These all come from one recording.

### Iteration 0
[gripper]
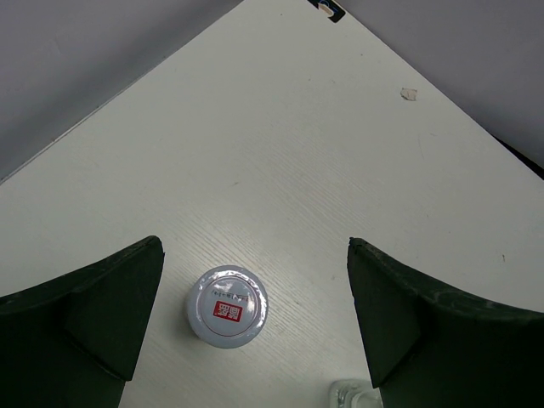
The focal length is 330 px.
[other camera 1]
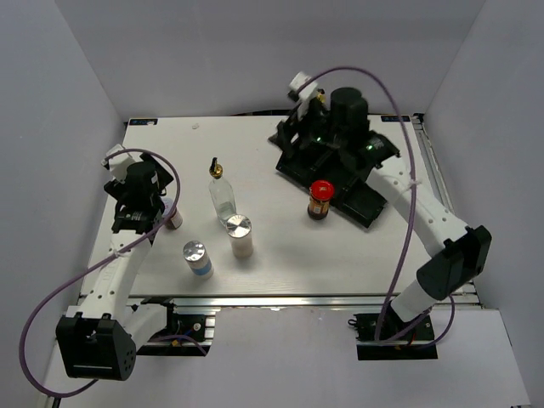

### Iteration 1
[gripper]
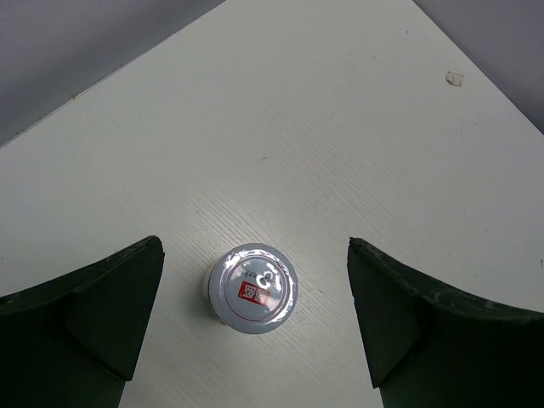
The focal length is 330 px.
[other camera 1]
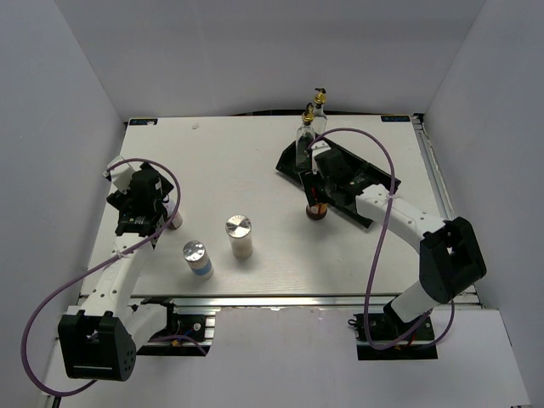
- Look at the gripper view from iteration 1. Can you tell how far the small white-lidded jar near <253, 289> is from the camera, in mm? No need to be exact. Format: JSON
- {"estimate_mm": 225}
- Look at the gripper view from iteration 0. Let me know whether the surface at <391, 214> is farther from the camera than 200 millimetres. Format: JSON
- {"estimate": true}
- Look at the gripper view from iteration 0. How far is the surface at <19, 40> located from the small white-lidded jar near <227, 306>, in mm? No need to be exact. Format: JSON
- {"estimate_mm": 283}
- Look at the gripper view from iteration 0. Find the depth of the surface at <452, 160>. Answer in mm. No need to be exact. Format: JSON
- {"estimate_mm": 481}
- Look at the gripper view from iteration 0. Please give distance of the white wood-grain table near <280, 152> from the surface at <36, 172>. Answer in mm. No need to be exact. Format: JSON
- {"estimate_mm": 263}
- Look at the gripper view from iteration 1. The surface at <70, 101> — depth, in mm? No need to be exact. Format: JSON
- {"estimate_mm": 319}
